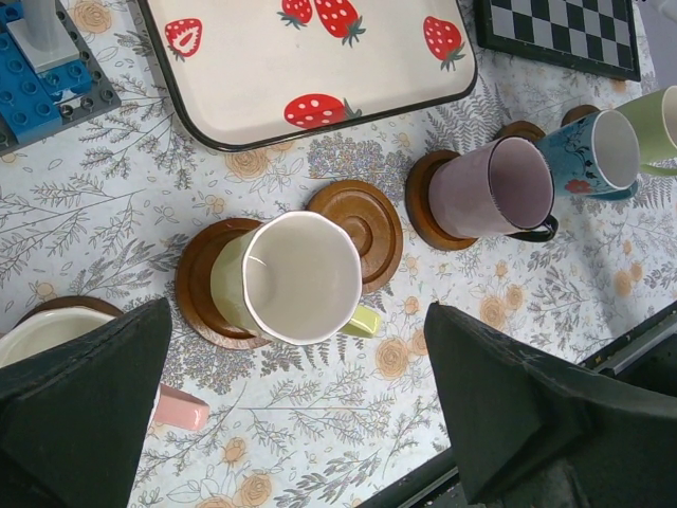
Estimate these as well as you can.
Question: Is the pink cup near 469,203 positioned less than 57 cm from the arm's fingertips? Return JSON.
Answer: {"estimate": true}

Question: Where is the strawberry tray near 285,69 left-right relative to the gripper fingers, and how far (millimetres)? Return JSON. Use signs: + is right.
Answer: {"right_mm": -17}

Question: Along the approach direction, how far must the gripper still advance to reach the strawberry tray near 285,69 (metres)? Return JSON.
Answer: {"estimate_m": 0.326}

